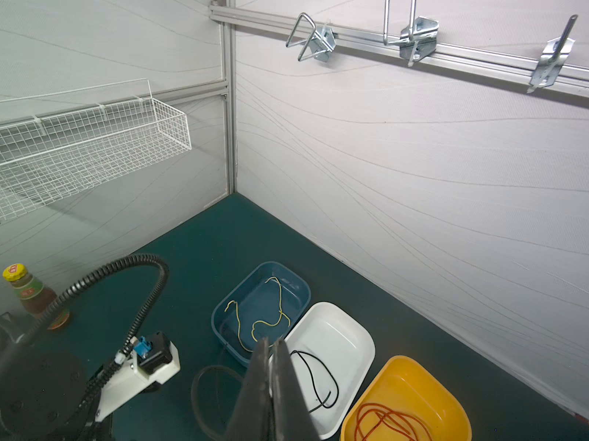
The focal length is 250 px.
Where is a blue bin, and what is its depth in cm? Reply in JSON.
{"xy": [254, 294], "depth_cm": 69.1}
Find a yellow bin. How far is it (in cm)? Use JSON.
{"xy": [404, 388], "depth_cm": 55.0}
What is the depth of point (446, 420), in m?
0.504
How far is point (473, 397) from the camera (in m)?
0.553
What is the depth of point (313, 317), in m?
0.630
